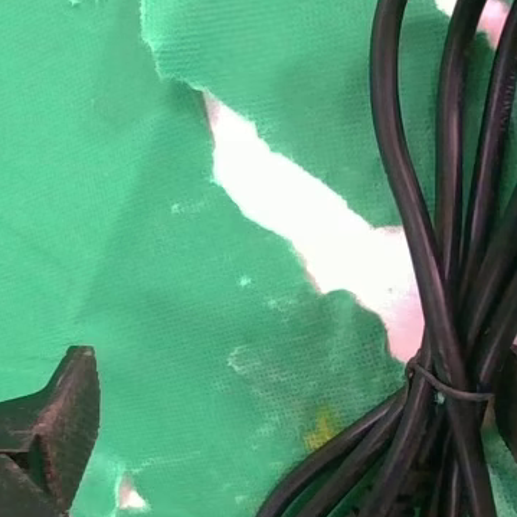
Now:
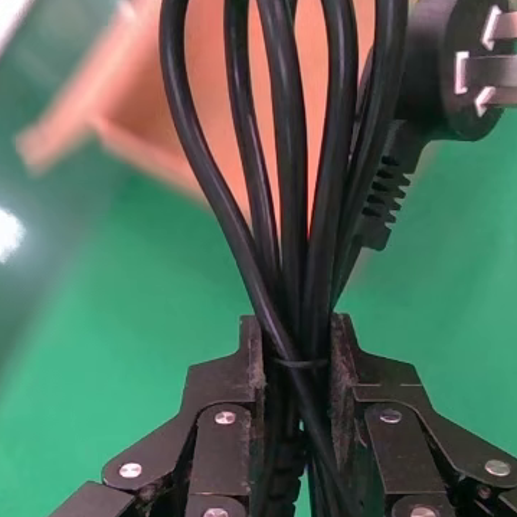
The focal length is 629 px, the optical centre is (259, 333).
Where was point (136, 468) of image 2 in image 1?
on the gripper
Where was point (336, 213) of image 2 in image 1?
moved
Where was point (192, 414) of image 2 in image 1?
on the gripper
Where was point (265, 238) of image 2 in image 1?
moved
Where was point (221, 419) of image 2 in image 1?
on the gripper
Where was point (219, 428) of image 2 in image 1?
on the gripper
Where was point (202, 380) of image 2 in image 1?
on the gripper
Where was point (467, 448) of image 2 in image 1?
on the gripper
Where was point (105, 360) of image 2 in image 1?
out of view
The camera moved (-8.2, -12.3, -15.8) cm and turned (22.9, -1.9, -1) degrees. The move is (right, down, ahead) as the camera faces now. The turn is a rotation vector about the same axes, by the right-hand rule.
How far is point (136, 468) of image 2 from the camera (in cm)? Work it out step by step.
In image 1: it moves with the camera, so can't triangulate
Estimated depth ≈ 10.9 cm
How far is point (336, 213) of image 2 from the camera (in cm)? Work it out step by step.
In image 1: it moved, so can't triangulate
Estimated depth ≈ 14.0 cm
